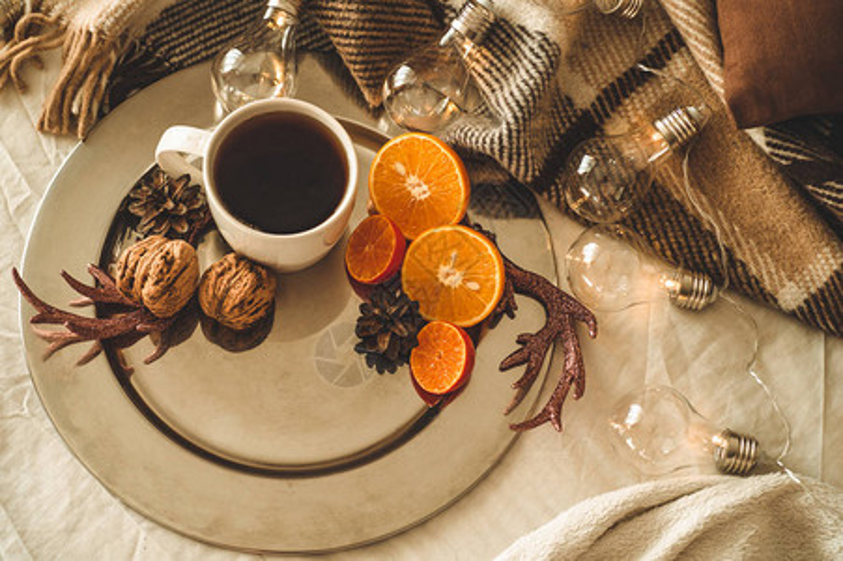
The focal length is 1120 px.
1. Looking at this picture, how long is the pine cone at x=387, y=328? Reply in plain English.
Roughly 55 millimetres.
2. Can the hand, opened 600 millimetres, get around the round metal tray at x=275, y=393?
Yes.
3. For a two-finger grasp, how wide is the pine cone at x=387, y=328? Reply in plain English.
Around 36 millimetres across.
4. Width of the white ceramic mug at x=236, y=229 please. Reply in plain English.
About 90 millimetres across.
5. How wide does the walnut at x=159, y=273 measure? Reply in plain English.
42 millimetres wide.
